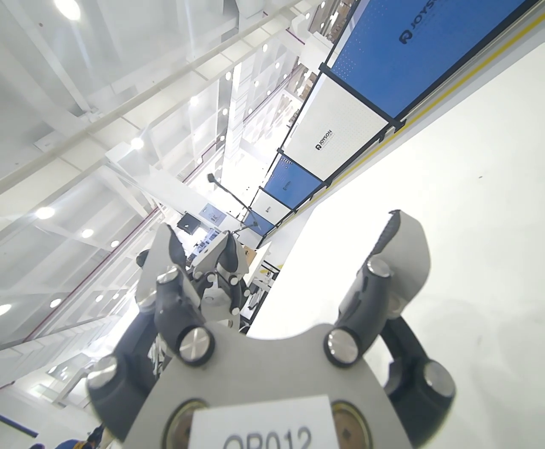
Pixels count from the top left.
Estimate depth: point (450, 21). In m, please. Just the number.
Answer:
1.39
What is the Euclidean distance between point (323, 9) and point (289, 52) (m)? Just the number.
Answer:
1.69
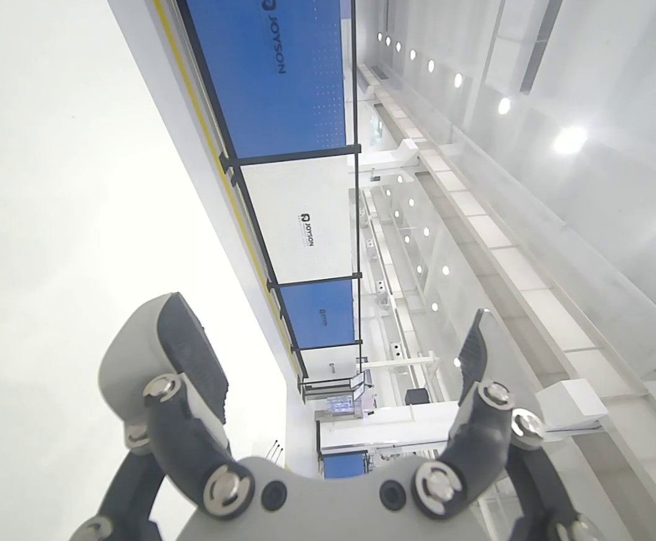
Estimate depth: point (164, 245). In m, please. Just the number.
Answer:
0.37
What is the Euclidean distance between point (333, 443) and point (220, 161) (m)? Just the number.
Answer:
3.89
